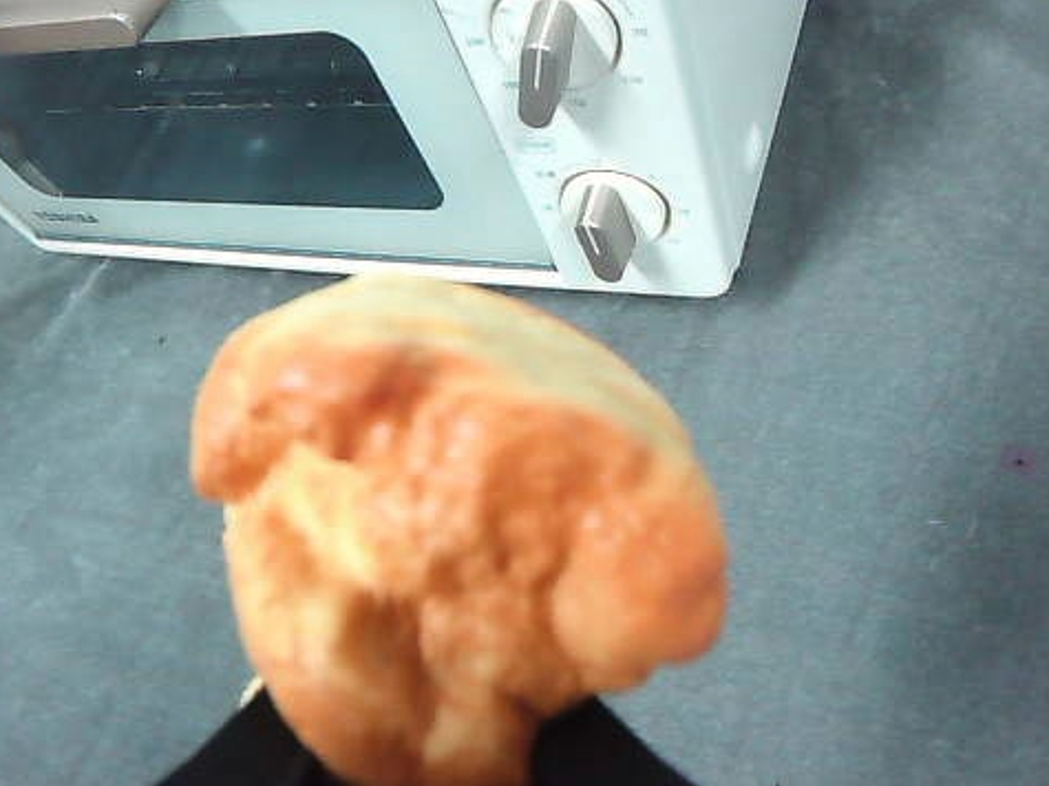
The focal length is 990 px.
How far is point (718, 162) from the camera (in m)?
0.311
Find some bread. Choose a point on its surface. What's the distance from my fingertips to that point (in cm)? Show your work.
Where the fingertips would meet: pixel (425, 639), depth: about 12.3 cm
Bread: pixel (458, 537), depth: about 7.9 cm
Forward = object depth - fingertip depth = 7.9 - 12.3 = -4.4 cm
Right of the fingertips: about 0.2 cm
Down from the fingertips: about -1.9 cm
Straight-line distance = sqrt(forward^2 + right^2 + down^2) = sqrt((-4.4)^2 + 0.2^2 + (-1.9)^2) = 4.8 cm
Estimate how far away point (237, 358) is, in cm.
8.9
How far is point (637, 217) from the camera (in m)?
0.326
